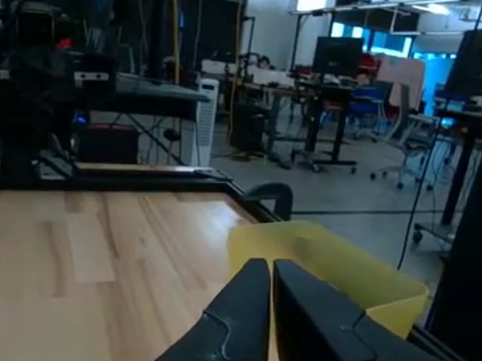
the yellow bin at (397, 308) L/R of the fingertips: Right
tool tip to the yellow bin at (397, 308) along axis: 9 inches
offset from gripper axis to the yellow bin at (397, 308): Right by 6 inches / down by 6 inches
